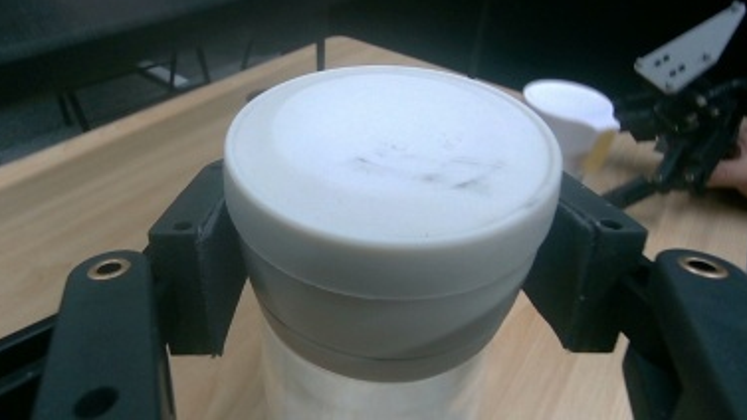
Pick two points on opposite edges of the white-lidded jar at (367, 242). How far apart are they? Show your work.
Actual span ≈ 5.2 cm
Edge pixels: (242, 242), (541, 242)
Span in the image = 541 - 242 = 299 px
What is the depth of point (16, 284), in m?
0.364
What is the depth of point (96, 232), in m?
0.414
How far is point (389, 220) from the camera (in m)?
0.065
